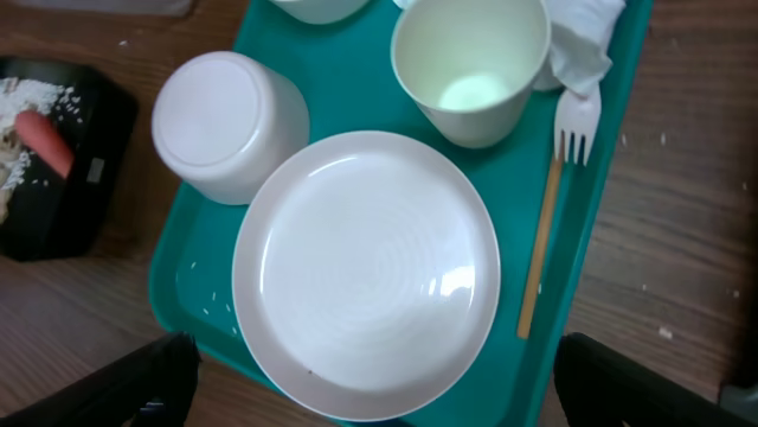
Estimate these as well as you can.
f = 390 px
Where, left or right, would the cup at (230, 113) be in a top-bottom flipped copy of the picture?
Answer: left
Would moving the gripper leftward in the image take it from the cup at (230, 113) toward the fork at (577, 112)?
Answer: no
